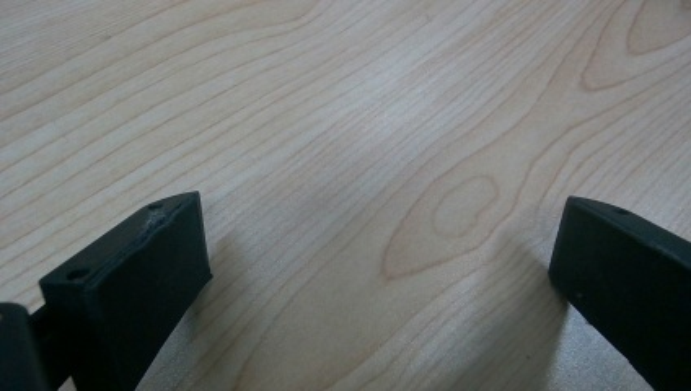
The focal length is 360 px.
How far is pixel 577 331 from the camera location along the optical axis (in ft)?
0.293

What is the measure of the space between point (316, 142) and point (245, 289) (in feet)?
0.161

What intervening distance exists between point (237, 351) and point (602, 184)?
0.115 metres

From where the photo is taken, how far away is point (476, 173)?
10.8 centimetres

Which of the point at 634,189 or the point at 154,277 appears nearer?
the point at 154,277

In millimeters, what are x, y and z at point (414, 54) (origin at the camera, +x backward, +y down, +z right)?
(-129, -52, 25)

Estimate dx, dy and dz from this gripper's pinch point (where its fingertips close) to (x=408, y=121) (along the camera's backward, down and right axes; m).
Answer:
(-0.003, -0.032, 0.011)

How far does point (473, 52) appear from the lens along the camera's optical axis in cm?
12.9

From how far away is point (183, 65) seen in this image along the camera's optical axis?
0.126 metres

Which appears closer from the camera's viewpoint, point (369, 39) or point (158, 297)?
point (158, 297)

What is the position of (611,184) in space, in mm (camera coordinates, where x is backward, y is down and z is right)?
(-107, -3, 81)

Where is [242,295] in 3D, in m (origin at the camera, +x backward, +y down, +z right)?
(-0.093, 0.026, -0.027)

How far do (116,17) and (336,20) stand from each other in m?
0.086

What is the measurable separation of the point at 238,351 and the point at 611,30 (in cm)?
17.2

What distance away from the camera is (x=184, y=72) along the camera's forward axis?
0.409ft

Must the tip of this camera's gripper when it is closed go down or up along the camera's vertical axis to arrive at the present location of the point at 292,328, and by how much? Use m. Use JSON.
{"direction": "down", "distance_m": 0.026}

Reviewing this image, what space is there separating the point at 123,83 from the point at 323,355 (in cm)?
11.2

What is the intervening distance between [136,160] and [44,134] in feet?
0.109

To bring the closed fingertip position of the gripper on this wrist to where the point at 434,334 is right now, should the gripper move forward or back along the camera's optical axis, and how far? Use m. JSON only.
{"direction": "back", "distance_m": 0.025}

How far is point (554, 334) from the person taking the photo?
0.089m

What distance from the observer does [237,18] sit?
13.6 centimetres

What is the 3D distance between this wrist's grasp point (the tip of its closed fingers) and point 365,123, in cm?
3.2

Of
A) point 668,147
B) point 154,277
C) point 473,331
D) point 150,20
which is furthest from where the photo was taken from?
point 150,20

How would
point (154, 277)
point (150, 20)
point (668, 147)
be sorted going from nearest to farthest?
point (154, 277) → point (668, 147) → point (150, 20)

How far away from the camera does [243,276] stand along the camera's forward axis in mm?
95

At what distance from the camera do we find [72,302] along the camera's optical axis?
0.053m
